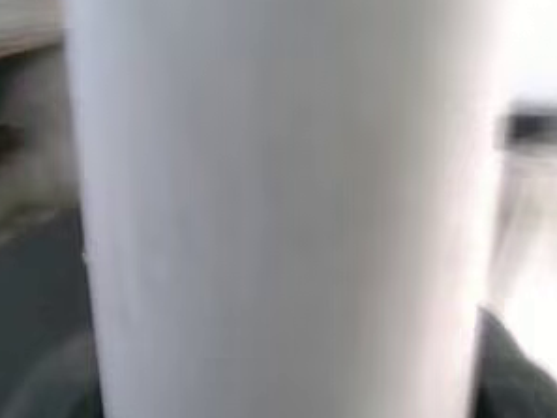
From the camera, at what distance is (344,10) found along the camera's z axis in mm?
52

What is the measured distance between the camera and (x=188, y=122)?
0.054 metres

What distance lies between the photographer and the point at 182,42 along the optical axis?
53mm

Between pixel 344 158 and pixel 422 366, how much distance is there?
17mm

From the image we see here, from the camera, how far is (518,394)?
6.8cm

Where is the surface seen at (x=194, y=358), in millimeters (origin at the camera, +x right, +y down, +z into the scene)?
(-6, 12, 57)

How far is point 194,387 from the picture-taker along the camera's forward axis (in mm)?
57

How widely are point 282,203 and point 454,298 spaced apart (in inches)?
0.62

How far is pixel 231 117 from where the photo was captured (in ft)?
0.176

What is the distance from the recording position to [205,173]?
5.4cm

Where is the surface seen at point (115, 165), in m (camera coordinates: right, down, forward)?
(-0.012, -0.003, 0.057)

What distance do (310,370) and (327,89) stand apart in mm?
20

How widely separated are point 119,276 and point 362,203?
20 millimetres

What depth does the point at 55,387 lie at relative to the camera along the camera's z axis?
71mm

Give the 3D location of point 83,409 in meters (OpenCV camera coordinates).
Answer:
(-0.018, 0.019, 0.068)

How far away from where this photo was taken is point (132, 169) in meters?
0.056
